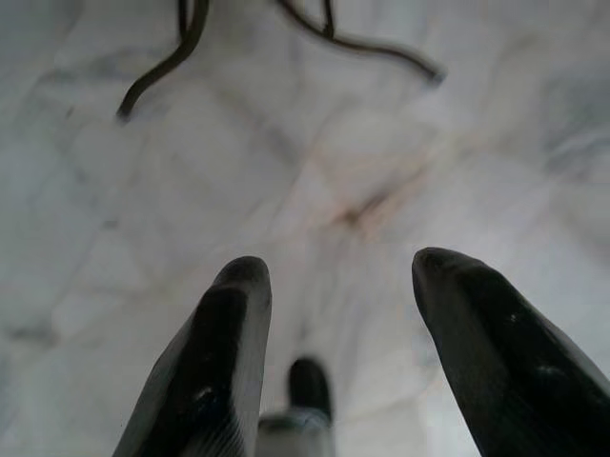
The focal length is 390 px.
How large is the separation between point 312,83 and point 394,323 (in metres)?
0.520

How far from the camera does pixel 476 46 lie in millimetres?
807

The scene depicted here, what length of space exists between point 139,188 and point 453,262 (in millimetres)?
838

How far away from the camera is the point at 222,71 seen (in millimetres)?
847

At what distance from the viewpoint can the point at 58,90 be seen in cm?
87.0

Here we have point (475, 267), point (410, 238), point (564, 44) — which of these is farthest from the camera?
point (564, 44)

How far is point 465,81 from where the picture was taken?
2.611ft

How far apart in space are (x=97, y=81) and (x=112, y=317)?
20.71 inches

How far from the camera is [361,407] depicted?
2.030 feet

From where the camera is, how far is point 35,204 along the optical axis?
0.836m

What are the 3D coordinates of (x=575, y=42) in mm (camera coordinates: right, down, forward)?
(556, -384, 795)

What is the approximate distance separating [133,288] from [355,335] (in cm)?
46.0

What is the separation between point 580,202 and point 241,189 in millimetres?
670

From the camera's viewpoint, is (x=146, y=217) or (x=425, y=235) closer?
(x=425, y=235)

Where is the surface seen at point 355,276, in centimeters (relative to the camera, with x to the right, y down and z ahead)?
(8.7, 8.7, 67.8)

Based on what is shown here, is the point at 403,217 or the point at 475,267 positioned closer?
the point at 475,267

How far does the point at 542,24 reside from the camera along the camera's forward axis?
80.5 cm

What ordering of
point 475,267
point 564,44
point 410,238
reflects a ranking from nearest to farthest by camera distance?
point 475,267
point 410,238
point 564,44

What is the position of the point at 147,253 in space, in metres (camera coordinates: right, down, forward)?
(-0.329, 0.055, 0.797)

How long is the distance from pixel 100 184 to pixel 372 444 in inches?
28.89

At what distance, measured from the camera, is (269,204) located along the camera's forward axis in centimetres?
77.1

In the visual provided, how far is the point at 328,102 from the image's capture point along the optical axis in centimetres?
81.2
